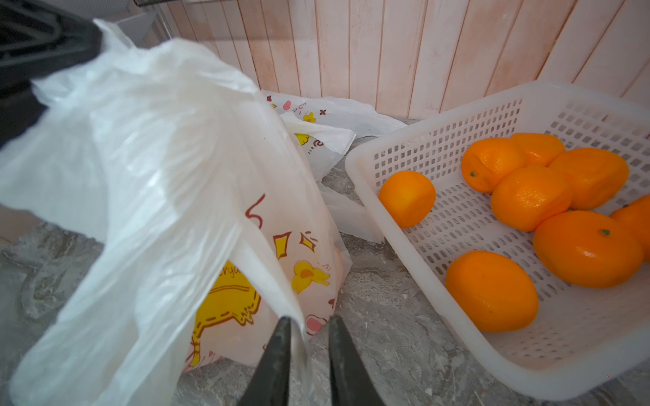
Question: In this image, which is closer: the surface at 98,119 or the surface at 370,307?
A: the surface at 98,119 B: the surface at 370,307
Answer: A

Question: how far behind the surface at 141,178, depth-wise, is the surface at 476,311?
A: 0.156m B: 0.325m
Answer: A

Question: Camera-to-surface at 289,354 range?
A: 0.016m B: 0.069m C: 0.008m D: 0.034m
Answer: B

Question: Which is the far one, the surface at 163,102 or the surface at 563,258?
A: the surface at 563,258 B: the surface at 163,102
Answer: A

